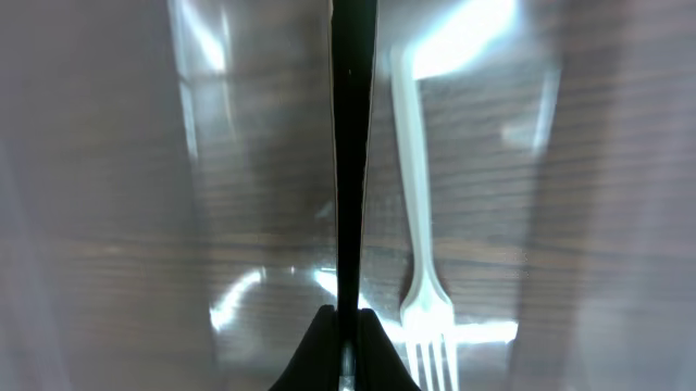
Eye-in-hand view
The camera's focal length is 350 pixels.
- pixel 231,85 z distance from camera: 6in
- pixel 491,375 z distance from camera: 8in
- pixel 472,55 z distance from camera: 6in
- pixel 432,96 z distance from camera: 6in
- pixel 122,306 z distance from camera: 8in
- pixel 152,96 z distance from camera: 6in
